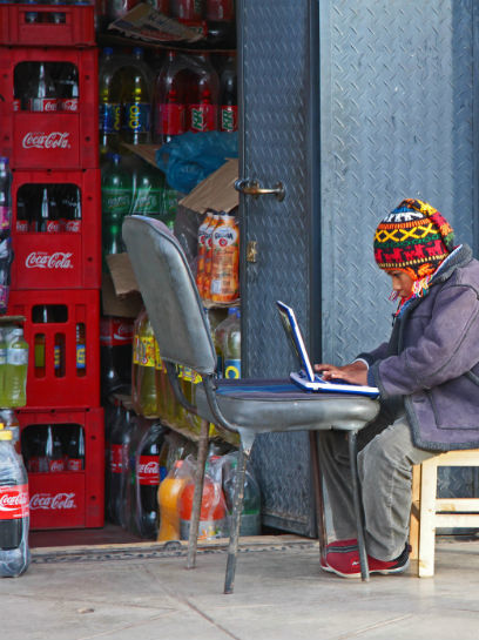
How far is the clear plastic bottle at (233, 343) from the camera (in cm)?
1100.8
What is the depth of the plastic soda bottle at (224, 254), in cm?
1091.4
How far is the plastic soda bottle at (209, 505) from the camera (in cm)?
1049.2
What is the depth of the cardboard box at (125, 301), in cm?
1295.3
